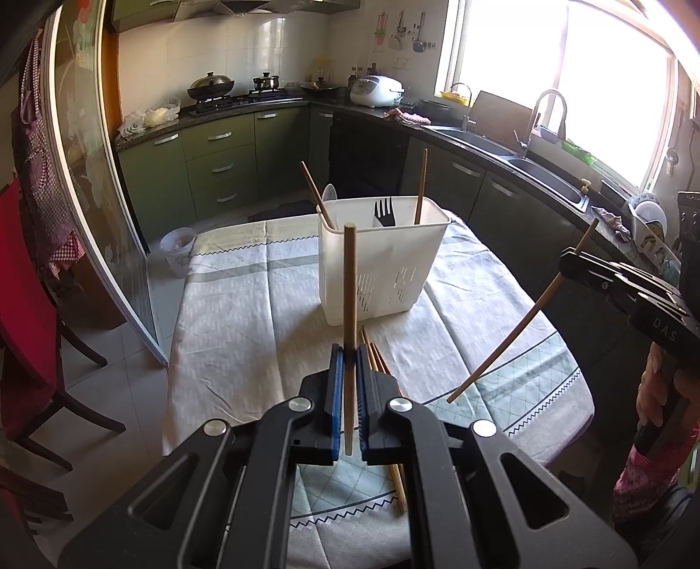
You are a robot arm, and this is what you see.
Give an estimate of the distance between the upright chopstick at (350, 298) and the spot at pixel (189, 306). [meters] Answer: roughly 0.342 m
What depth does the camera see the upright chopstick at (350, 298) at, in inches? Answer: roughly 5.1 in
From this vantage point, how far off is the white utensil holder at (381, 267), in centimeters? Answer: roughly 30.6 cm
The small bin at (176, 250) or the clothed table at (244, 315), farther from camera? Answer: the small bin
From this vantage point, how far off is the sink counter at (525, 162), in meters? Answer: roughly 0.999 m
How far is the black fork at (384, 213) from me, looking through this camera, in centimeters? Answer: roughly 32.5 cm
